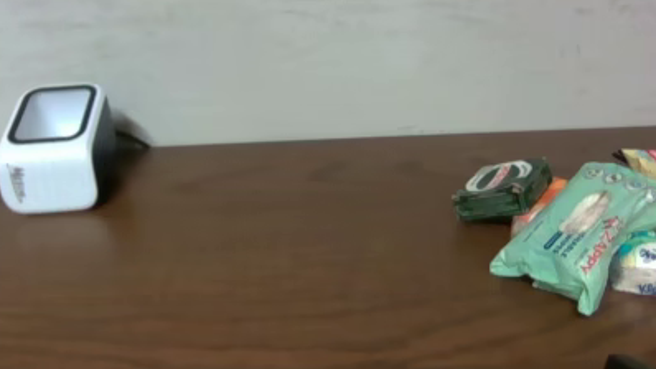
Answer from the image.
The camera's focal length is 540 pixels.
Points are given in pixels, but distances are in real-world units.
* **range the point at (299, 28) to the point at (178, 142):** 188 millimetres
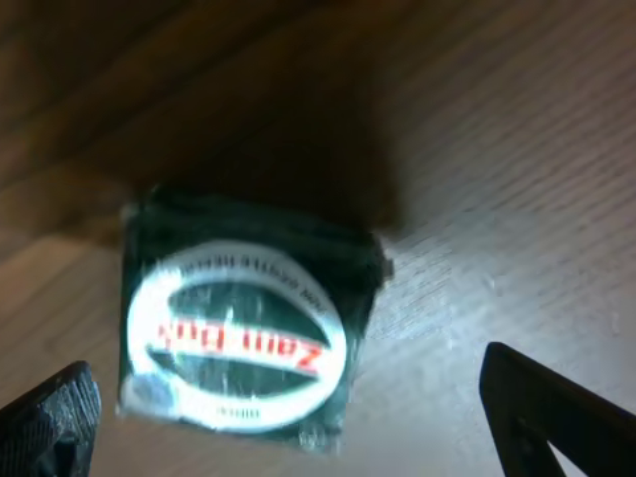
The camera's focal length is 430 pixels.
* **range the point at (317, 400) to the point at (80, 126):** 98 millimetres
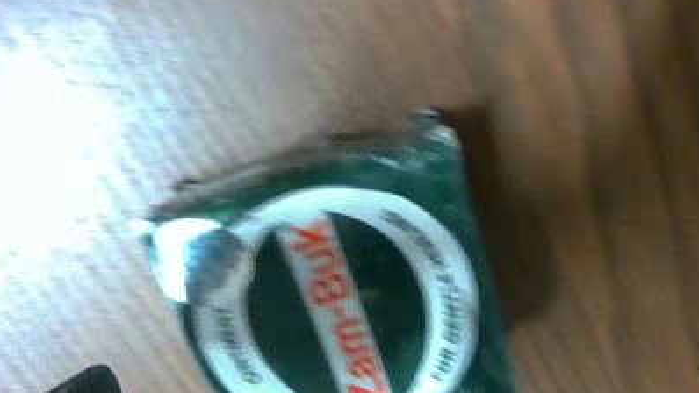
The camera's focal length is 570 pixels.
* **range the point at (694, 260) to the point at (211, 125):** 123 millimetres
